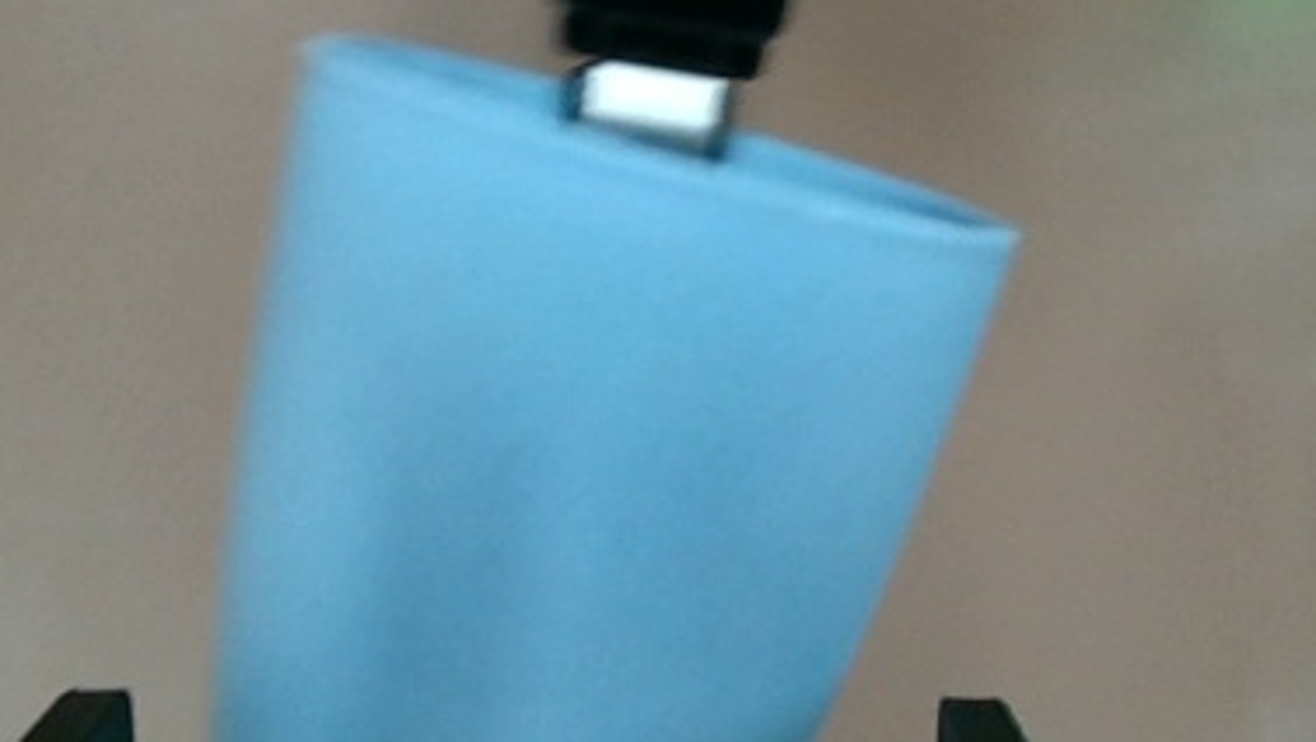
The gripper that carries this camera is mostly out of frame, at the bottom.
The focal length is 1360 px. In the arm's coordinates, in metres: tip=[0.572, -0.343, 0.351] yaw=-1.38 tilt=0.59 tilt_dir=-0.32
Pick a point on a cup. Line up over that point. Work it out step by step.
Cup: pixel (547, 509)
Spot straight below the gripper: (488, 733)
Gap right in the picture ≈ 0.002 m
Gap up in the picture ≈ 0.027 m
Picture right, in the arm's axes = (cos(yaw), sin(yaw)) = (cos(-1.38), sin(-1.38)) = (0.190, -0.982)
Picture up, in the arm's axes = (-sin(yaw), cos(yaw)) = (0.982, 0.190)
Move = gap right × picture right + gap up × picture up = 0.002 × (0.190, -0.982) + 0.027 × (0.982, 0.190) = (0.027, 0.003) m
Goal = tip + move = (0.572, -0.343) + (0.027, 0.003) = (0.599, -0.340) m
Length of the move = √(0.027² + 0.003²) = 0.027 m
Lined up already (within 0.02 m)? 0.027 ≥ 0.02, so no
